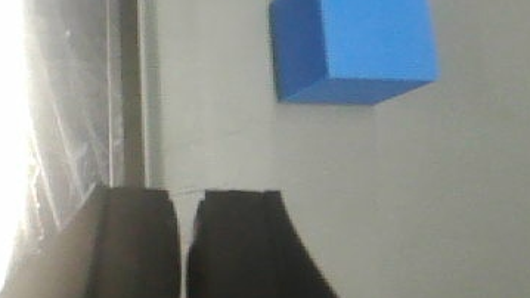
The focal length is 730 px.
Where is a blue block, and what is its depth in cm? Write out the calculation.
Pixel: (353, 34)
Endpoints: (274, 39), (431, 26)
Size in the image = sqrt((431 - 274)**2 + (39 - 26)**2) = 158 px
Physical size ~ 4.8 cm
Depth = focal length * physical size / size in the image = 730 * 4.8 / 158 = 22.2 cm
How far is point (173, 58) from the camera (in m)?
0.23
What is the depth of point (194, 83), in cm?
23.4
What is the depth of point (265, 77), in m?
0.24
